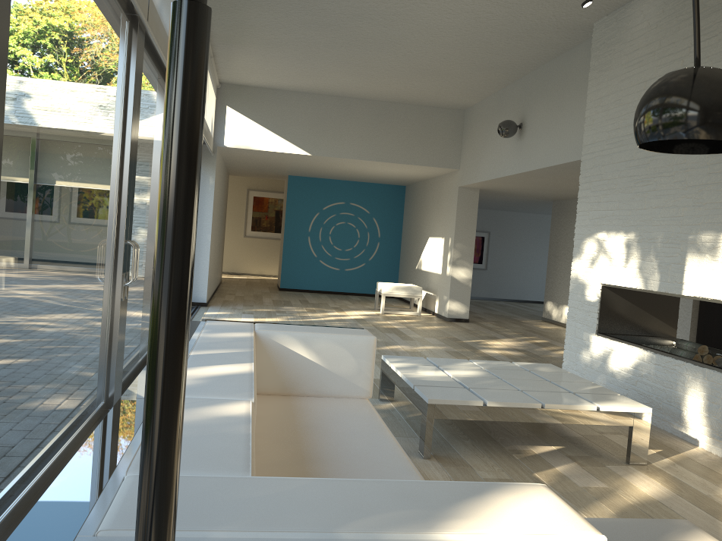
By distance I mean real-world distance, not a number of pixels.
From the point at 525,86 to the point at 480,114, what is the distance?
1467 mm

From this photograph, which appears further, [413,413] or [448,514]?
[413,413]

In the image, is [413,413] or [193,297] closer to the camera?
[413,413]

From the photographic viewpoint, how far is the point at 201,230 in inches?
360

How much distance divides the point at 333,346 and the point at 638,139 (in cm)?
161

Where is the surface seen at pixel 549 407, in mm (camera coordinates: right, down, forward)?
(968, 707, 3479)

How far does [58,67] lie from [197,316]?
6149 millimetres

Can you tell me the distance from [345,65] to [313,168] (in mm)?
3462

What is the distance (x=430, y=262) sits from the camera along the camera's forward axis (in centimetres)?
1088

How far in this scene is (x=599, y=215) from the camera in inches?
212

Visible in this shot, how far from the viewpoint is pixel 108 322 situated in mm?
3354

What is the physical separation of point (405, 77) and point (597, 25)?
2.79m

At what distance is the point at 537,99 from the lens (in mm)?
7144

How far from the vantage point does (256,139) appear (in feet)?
30.2

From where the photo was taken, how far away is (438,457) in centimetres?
344

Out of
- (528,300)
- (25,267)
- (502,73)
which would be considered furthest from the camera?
(528,300)

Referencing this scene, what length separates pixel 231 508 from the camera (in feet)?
3.30

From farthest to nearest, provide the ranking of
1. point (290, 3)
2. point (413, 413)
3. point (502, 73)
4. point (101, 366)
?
1. point (502, 73)
2. point (290, 3)
3. point (413, 413)
4. point (101, 366)

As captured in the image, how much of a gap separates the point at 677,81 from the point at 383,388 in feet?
10.6

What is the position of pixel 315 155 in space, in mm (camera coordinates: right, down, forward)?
(-636, -1599, 9366)

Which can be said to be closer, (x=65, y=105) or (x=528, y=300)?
(x=65, y=105)

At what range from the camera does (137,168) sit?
3.87m

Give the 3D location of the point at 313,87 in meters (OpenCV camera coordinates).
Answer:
(-0.63, -2.43, 8.93)
